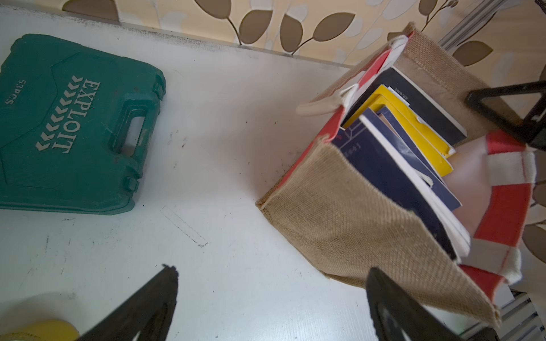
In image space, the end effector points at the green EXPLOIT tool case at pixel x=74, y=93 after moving up.
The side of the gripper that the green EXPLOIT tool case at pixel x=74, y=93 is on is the left.
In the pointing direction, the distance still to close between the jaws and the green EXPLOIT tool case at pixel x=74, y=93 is two hundred thirty-five millimetres.
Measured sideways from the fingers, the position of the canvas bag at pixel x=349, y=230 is seventy-two millimetres right.
